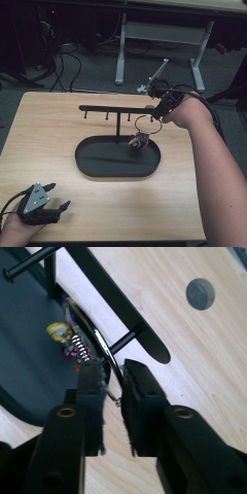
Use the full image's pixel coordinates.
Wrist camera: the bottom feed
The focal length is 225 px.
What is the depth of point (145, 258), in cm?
33.1
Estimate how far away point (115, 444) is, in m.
0.325
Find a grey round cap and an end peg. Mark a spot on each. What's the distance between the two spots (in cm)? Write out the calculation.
Grey round cap: at (200, 293), depth ≈ 34.6 cm
End peg: at (124, 340), depth ≈ 12.0 cm
Difference in the image plane ≈ 18.1 cm
Depth difference = 34.6 − 12.0 = 22.6 cm
Straight-line distance = √(difference in the image plane² + depth difference²) = √(18.1² + 22.6²) = 29.0 cm
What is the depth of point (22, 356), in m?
0.302
